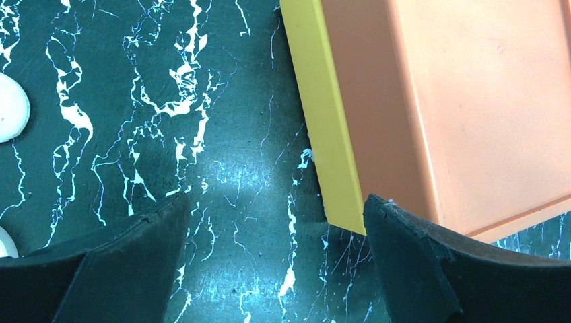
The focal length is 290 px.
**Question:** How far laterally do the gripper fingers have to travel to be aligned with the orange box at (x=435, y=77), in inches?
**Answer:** 4 in to the right

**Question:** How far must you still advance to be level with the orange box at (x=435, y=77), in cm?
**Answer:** 6 cm

